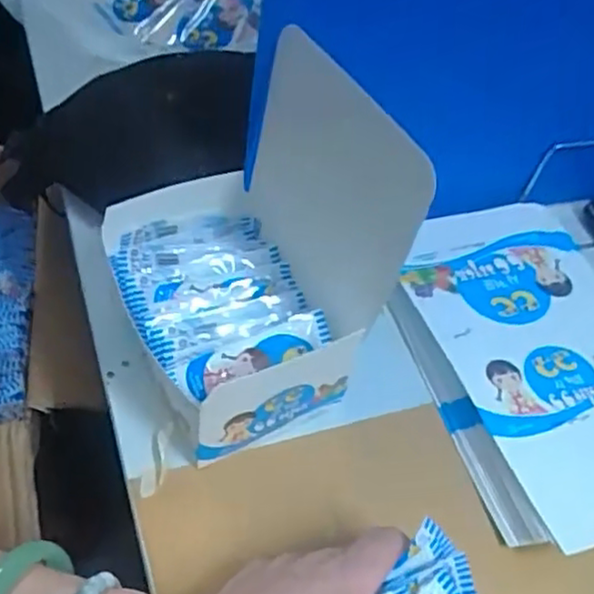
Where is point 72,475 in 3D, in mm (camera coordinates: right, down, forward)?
(-183, 145, 543)

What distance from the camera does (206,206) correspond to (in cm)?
45.9

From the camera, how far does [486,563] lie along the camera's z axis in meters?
0.401

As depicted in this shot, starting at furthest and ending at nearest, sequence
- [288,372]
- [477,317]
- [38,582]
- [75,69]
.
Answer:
[75,69]
[477,317]
[288,372]
[38,582]

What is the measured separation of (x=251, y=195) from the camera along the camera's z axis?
0.462m

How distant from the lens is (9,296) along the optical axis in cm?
58.0

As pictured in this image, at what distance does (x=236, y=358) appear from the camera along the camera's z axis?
1.331 ft

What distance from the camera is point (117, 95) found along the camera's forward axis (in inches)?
20.29

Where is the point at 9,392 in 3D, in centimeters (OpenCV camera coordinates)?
(-22.0, 7.3, 51.2)

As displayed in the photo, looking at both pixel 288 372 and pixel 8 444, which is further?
pixel 8 444

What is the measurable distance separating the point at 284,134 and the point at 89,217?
0.608 feet

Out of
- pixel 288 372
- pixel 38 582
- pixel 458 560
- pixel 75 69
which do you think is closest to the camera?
pixel 38 582

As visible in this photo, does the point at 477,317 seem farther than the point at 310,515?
Yes

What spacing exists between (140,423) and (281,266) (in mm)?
138

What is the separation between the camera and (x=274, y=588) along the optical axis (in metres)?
0.301

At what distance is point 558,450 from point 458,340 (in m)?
0.096

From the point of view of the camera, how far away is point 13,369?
0.533 meters

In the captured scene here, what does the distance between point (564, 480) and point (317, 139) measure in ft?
0.810

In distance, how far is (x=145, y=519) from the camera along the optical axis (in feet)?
1.295

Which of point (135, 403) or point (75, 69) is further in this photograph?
point (75, 69)

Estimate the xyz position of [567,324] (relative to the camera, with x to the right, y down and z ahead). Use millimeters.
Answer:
(188, 19, 486)

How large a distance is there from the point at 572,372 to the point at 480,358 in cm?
6.2
